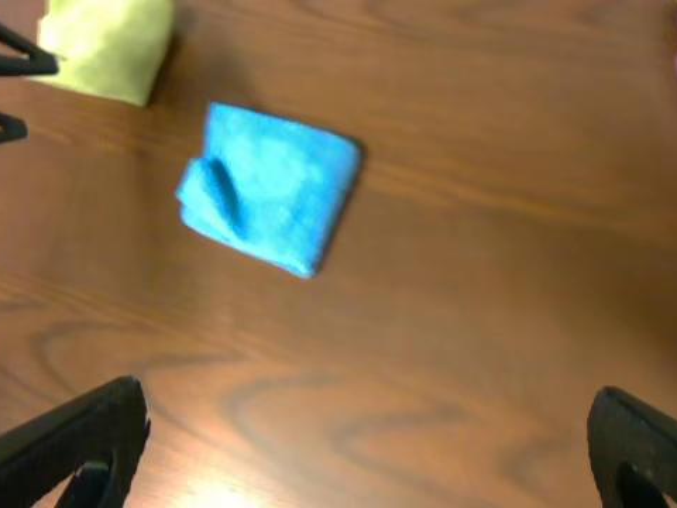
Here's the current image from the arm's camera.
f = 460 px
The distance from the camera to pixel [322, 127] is 487 mm.
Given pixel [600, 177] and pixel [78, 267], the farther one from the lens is pixel [78, 267].
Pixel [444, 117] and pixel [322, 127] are 129 mm apart.
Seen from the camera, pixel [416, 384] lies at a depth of 377 mm.
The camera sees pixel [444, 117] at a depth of 465 mm.
